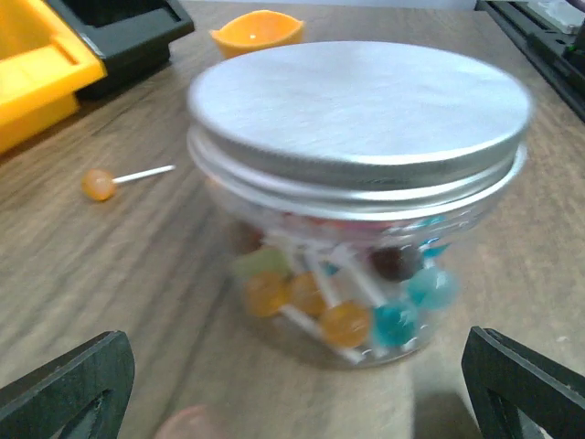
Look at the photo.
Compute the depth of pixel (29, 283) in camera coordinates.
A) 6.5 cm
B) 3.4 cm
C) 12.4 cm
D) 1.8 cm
C
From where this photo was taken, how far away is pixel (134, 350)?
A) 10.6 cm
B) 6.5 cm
A
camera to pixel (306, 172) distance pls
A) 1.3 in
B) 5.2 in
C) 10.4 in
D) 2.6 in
D
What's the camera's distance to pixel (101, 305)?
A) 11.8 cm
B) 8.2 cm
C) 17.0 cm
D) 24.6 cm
A
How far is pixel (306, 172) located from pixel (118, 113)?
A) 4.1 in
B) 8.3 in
B
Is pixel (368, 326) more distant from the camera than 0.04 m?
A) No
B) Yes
B
